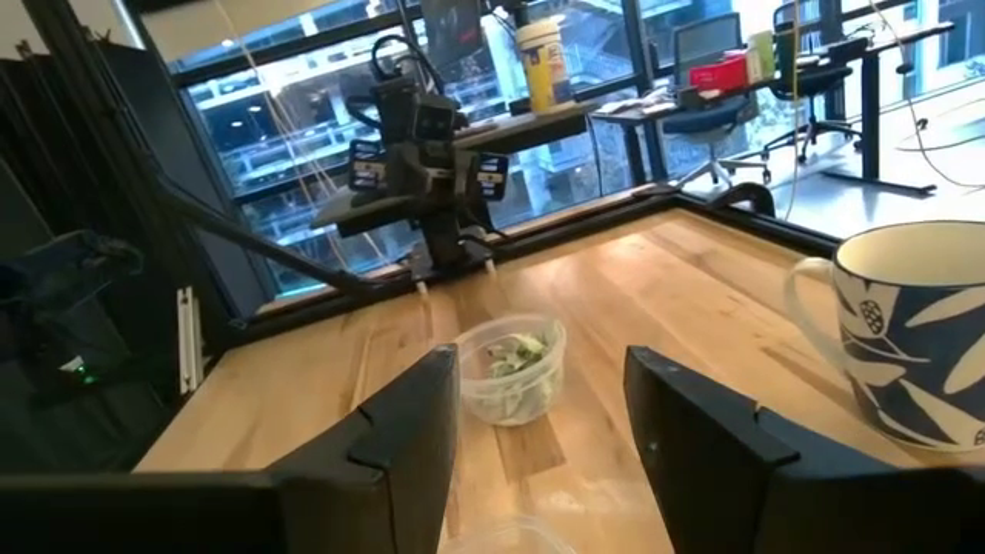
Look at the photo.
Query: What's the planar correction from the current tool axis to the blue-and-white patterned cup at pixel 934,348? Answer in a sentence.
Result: The sideways and vertical offset from the gripper's axis to the blue-and-white patterned cup at pixel 934,348 is 206 mm to the right and 63 mm down.
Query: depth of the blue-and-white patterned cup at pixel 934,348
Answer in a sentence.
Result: In this image, the depth of the blue-and-white patterned cup at pixel 934,348 is roughly 245 mm.
